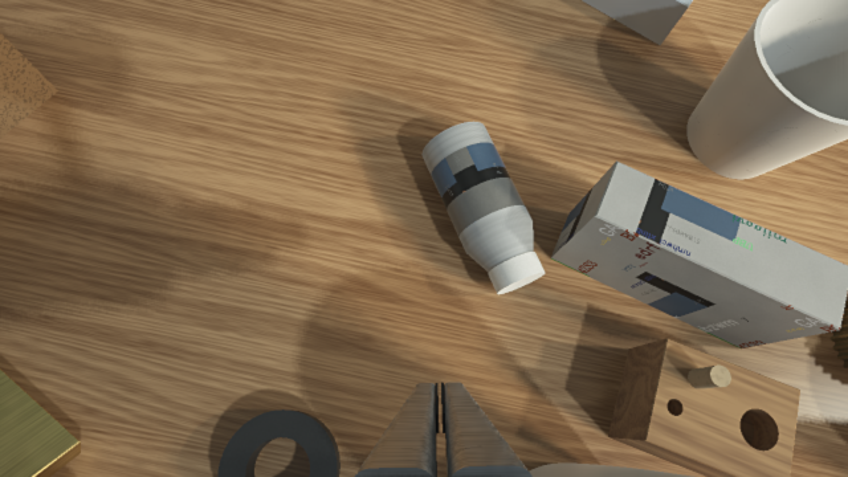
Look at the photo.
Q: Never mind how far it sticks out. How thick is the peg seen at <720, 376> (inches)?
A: 0.4
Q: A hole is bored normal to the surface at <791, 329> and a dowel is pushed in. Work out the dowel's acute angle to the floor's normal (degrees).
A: 90
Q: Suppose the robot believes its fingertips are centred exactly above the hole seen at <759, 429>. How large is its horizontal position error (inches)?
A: 6.7
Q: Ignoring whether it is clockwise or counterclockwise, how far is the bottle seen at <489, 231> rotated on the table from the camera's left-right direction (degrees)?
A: 68
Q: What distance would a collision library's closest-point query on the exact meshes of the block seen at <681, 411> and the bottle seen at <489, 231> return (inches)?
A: 2.7
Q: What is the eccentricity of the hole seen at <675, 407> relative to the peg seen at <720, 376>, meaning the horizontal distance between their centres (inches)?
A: 0.8
